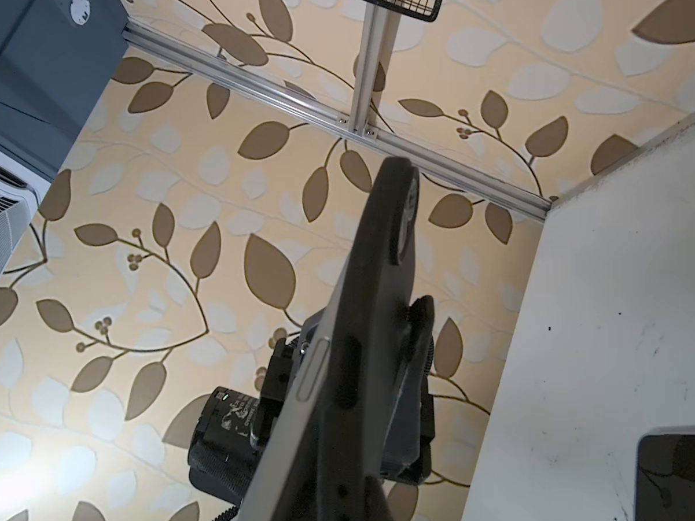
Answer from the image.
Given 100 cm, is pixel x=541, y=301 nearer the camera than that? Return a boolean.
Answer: true
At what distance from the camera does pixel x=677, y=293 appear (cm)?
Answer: 40.7 cm
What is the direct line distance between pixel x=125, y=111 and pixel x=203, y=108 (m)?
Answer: 0.161 m
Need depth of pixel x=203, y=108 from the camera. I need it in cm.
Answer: 84.6 cm
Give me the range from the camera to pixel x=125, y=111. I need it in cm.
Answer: 82.8 cm
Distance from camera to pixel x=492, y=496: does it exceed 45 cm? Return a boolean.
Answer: true
